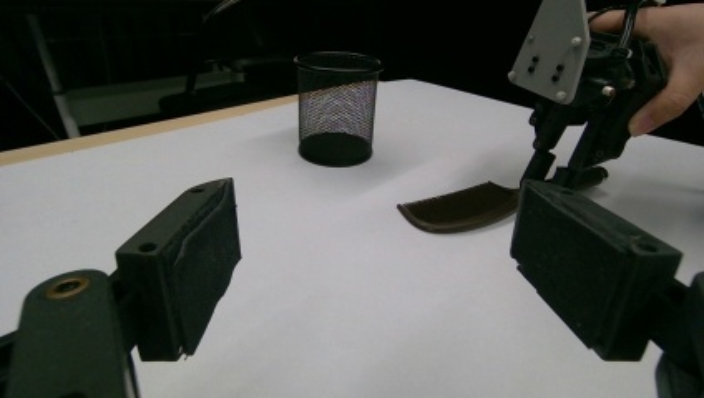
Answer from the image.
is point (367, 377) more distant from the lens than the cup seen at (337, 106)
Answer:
No.
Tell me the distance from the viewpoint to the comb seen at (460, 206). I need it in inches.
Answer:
Roughly 12.4 inches from the viewpoint.
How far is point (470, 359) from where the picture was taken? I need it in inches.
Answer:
The camera is 7.5 inches from point (470, 359).
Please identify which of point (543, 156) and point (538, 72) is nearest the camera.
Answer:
Point (538, 72).
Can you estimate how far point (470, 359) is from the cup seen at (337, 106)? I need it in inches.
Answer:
Approximately 9.5 inches.
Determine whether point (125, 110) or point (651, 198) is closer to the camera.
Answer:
Point (651, 198) is in front.
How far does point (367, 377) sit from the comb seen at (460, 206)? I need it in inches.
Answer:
Around 7.1 inches.
